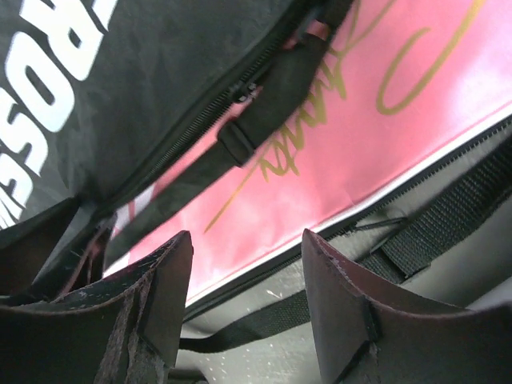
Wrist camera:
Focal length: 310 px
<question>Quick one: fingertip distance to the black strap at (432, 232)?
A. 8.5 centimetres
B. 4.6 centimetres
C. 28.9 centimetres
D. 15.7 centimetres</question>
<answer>A</answer>
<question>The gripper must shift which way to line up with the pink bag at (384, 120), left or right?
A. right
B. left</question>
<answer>A</answer>
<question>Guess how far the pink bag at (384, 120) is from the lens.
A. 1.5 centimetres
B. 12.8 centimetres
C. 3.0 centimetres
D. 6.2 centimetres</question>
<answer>B</answer>
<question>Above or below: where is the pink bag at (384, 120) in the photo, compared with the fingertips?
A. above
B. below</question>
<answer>A</answer>
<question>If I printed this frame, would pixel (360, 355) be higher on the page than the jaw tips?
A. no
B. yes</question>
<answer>A</answer>
